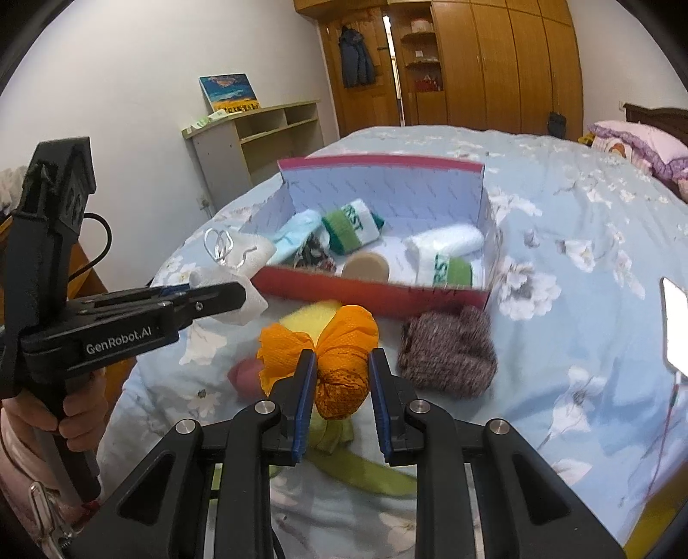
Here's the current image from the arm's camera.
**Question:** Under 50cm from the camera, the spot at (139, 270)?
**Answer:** no

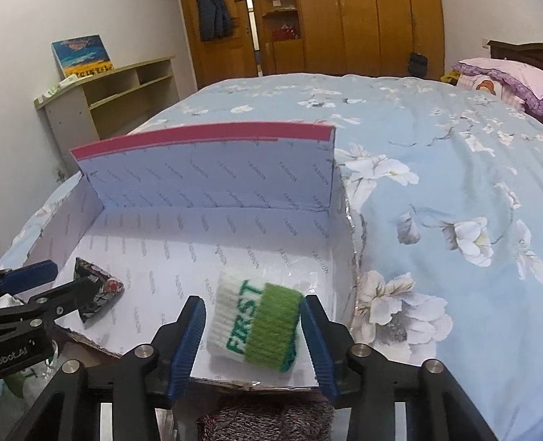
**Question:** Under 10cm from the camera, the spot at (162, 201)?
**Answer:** no

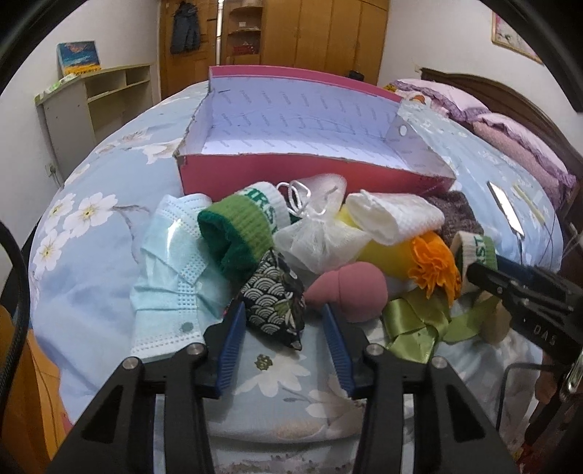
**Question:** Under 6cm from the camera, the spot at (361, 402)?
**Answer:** no

